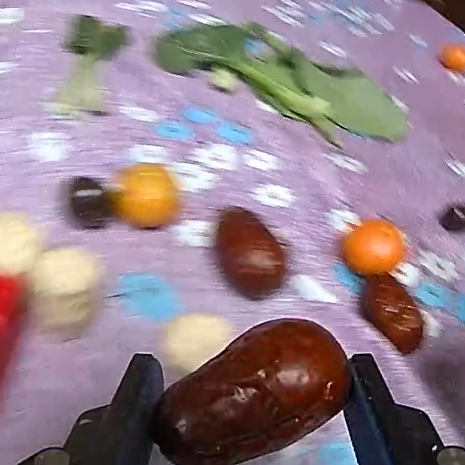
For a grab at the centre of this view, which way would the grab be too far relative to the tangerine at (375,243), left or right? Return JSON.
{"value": "left"}

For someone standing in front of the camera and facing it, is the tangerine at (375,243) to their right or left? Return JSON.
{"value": "left"}

